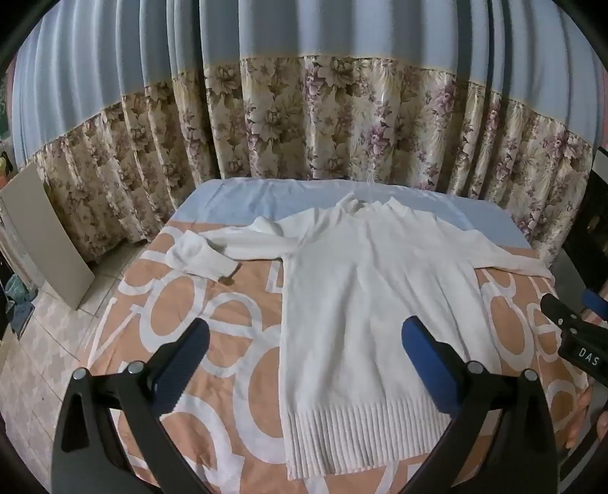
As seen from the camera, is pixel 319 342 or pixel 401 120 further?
pixel 401 120

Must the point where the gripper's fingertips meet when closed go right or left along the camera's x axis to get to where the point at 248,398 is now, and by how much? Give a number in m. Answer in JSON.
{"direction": "left", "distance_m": 0.071}

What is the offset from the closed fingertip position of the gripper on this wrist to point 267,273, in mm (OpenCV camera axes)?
(-65, 8, 284)

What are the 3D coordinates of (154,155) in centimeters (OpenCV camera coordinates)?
(-68.8, -43.4, 85.3)

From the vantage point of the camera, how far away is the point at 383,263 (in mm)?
419

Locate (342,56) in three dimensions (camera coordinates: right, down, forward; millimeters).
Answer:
(130, -653, 581)

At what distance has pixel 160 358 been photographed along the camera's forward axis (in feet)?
0.226

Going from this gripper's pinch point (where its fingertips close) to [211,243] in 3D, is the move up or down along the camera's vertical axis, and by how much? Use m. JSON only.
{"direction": "up", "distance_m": 0.048}

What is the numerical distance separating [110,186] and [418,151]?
1.600 m

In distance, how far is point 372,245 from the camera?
458 mm

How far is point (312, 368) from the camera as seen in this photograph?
276 millimetres

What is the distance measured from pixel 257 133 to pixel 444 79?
663 mm

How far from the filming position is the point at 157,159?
872 mm

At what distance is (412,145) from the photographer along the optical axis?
75.7cm

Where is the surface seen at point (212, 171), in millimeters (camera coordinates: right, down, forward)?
(-375, -318, 869)

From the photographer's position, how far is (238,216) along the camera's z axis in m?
0.551

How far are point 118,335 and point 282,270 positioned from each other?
33.0cm

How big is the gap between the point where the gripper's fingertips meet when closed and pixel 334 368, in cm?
19.7

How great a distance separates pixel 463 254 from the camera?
42.3cm

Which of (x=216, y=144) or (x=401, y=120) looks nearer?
(x=401, y=120)

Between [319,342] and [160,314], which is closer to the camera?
[319,342]

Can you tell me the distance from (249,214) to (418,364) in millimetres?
524

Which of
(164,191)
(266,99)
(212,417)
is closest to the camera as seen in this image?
(212,417)

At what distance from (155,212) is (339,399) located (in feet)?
3.885

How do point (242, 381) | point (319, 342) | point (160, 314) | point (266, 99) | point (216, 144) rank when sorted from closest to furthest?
point (242, 381)
point (319, 342)
point (160, 314)
point (266, 99)
point (216, 144)

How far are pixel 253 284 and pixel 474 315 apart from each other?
1.286 feet

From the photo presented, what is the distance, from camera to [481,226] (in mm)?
508
